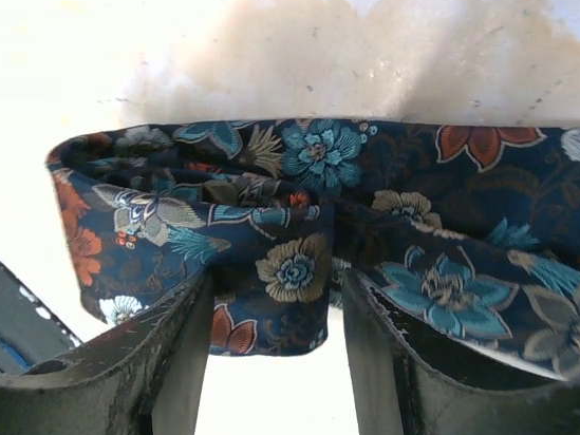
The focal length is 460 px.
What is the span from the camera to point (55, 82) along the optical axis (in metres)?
0.21

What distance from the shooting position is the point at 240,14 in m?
0.15

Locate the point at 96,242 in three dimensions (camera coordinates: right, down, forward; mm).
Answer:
(-61, 8, 145)

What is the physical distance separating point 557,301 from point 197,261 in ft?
0.34

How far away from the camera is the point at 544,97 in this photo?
0.398ft

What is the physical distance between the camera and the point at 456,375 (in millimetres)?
70

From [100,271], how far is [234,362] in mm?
92

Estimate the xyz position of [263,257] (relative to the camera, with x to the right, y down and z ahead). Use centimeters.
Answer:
(-0.8, 1.2, 13.5)

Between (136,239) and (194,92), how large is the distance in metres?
0.07

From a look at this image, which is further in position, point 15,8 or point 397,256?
point 15,8

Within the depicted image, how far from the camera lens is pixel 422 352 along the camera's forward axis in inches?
3.27

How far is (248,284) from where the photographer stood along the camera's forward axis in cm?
13.9

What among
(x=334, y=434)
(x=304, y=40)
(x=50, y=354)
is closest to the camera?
(x=304, y=40)

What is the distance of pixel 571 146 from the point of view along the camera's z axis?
0.12m

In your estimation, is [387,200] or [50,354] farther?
[50,354]

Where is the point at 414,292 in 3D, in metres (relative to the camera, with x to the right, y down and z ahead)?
(0.040, 0.024, 0.146)

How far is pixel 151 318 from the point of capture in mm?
100

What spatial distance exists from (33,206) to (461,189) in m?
0.23

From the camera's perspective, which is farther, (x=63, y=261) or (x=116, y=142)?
(x=63, y=261)

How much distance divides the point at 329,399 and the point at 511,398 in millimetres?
166

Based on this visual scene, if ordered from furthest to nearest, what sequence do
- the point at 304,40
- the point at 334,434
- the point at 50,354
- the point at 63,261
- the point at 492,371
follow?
the point at 50,354 → the point at 63,261 → the point at 334,434 → the point at 304,40 → the point at 492,371

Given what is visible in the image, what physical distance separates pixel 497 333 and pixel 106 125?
0.18m

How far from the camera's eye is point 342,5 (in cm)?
13.8
